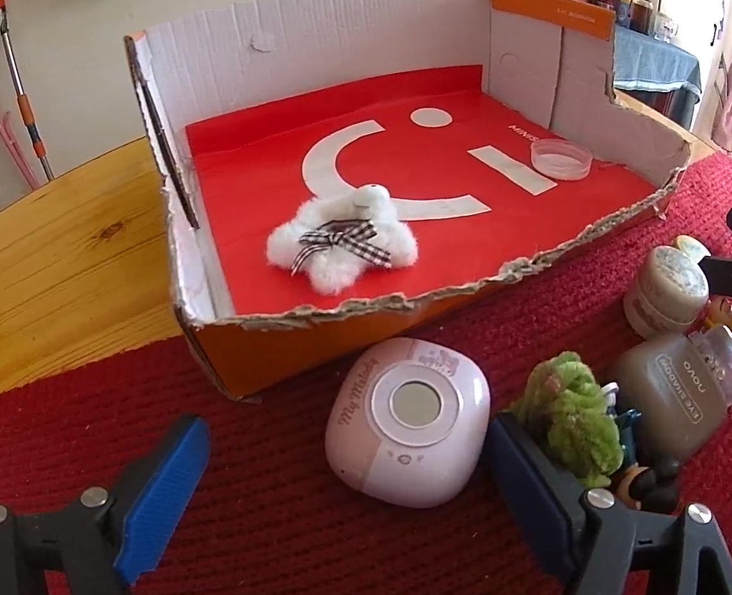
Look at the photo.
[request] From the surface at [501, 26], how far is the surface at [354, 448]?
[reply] About 336 millimetres apart.
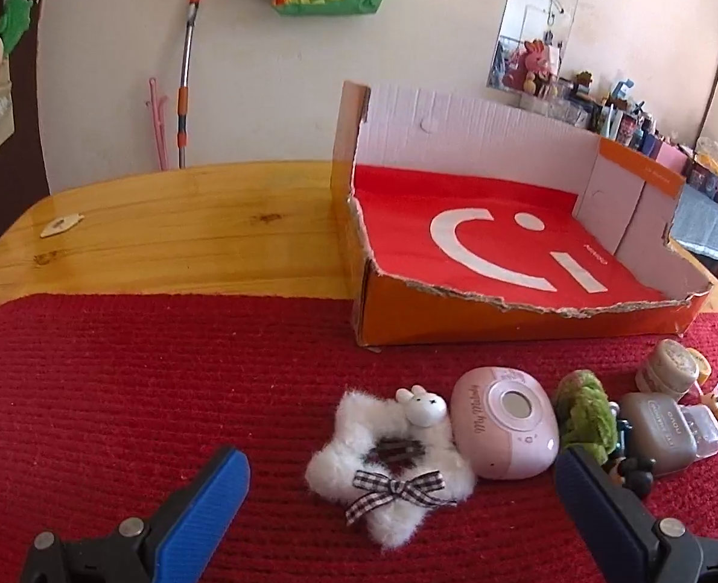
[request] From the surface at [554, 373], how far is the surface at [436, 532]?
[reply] About 114 millimetres apart.
